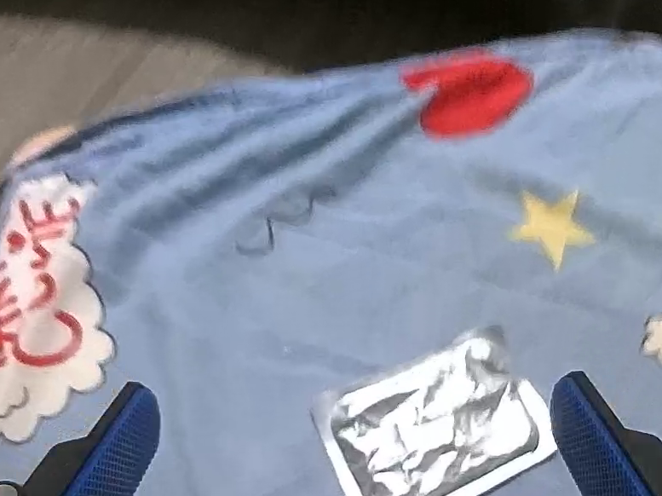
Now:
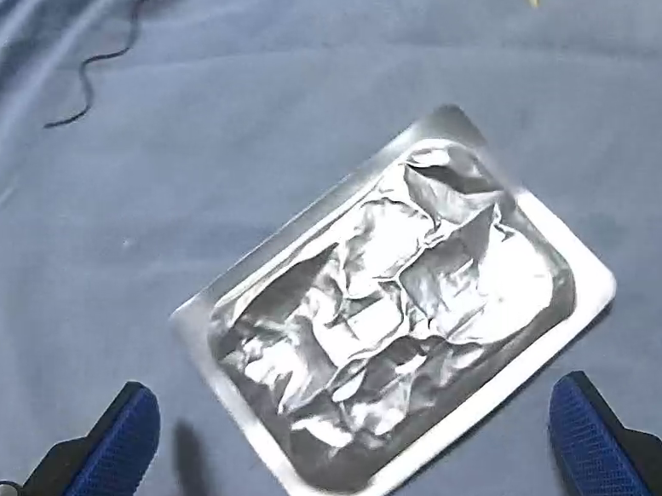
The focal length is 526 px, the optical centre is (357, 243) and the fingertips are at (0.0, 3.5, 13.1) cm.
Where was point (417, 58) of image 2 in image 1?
[483, 290]
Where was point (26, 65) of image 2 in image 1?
[222, 195]
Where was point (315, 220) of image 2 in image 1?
[410, 370]
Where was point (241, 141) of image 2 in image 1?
[369, 309]
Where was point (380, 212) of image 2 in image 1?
[447, 376]
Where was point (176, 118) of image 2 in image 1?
[330, 280]
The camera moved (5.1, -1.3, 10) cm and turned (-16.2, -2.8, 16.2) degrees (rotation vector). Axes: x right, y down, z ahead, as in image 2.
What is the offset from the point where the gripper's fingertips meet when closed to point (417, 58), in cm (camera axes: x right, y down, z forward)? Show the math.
In image 1: (483, 290)
Lens distortion: small
With the camera's turn undone = (483, 290) rotated by (16.2, 2.8, -16.2) degrees = (501, 99)
Parallax in x = 501 - 417 = 84 px
Pixels from centre = 501 - 357 = 144 px
Depth = (focal length × move right - pixels from centre × move ahead) / parallax = (526 × 5.1 - 144 × 10) / 84 = (2682.6 - 1440) / 84 = 1242.6 / 84 = 14.8 cm
Right of the camera ≈ 1.8 cm
Down from the camera ≈ -5.5 cm
Offset = (right, down, depth) - fingertips = (1.8, -5.5, 14.8) - (0.0, 3.5, 13.1) = (1.8, -9.0, 1.7) cm
Between the fingers? no
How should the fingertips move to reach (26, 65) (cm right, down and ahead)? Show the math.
In image 1: (222, 195)
Lens distortion: too large to triangulate
Estimated depth ≈ 16.1 cm
Right of the camera ≈ -12.5 cm
Down from the camera ≈ -6.7 cm
Offset = (right, down, depth) - fingertips = (-12.5, -6.7, 16.1) - (0.0, 3.5, 13.1) = (-12.5, -10.2, 3.0) cm
Between the fingers? no
